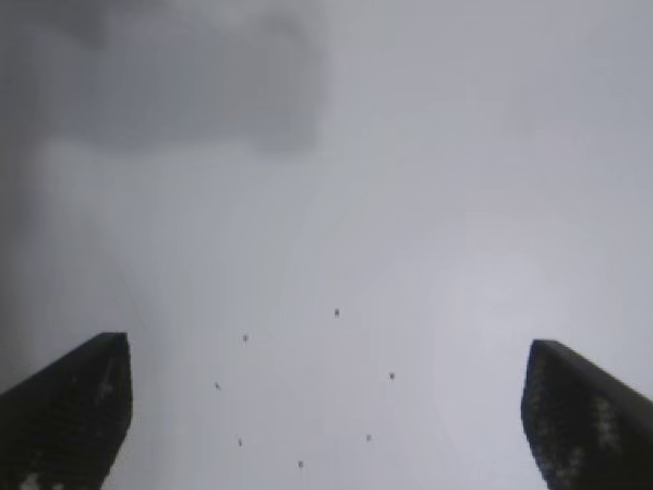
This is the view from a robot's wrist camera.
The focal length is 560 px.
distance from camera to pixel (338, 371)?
302 mm
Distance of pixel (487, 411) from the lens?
305 mm
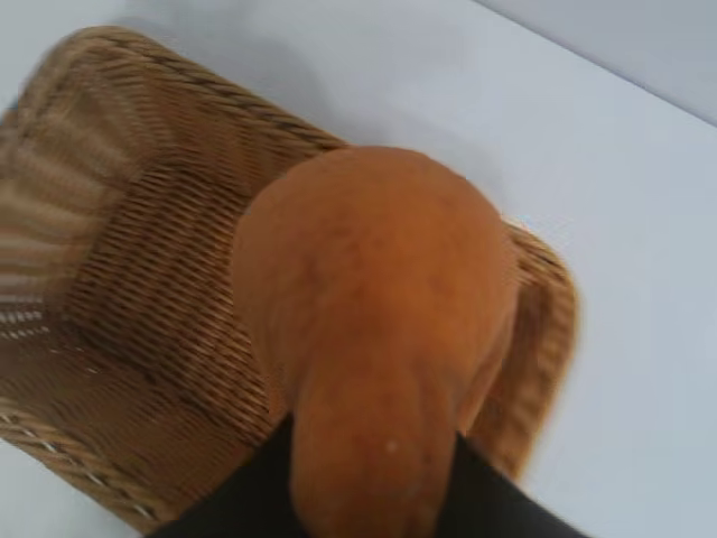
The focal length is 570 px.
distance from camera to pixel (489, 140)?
281 mm
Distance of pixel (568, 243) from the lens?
268 mm
